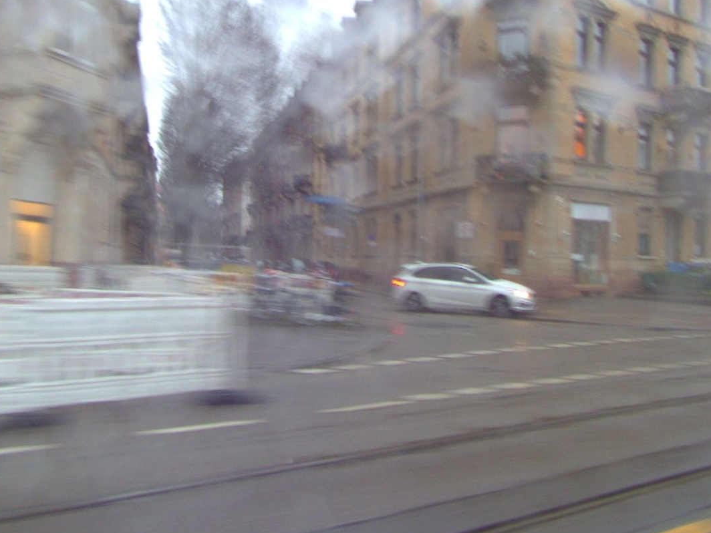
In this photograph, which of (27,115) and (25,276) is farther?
(27,115)

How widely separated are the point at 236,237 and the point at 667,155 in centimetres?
2265

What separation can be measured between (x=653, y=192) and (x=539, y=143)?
776 cm

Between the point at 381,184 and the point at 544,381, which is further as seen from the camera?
the point at 381,184

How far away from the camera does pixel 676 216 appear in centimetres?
3307

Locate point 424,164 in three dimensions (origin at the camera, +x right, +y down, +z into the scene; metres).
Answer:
(3.18, -4.69, 32.11)

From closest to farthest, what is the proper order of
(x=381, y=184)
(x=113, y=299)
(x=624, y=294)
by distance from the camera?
(x=113, y=299) → (x=624, y=294) → (x=381, y=184)

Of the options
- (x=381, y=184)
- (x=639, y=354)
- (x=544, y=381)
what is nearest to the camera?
(x=544, y=381)

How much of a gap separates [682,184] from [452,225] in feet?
40.0

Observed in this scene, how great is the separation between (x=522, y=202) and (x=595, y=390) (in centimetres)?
1960

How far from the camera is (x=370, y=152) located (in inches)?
1581

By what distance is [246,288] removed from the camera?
16.7 metres

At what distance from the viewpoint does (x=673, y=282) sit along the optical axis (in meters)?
28.9

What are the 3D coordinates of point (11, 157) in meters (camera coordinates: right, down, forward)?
(-8.10, -2.47, 14.49)

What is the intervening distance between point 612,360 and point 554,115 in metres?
17.8

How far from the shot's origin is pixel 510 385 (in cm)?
851

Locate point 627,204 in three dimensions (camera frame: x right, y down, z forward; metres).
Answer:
(11.69, -2.67, 30.70)

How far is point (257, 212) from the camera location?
1591 centimetres

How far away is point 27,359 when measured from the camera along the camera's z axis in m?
5.93

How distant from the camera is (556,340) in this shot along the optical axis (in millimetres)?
13757

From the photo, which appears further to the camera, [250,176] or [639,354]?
[250,176]

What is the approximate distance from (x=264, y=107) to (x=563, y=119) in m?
16.9

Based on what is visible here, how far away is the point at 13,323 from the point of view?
6812 mm
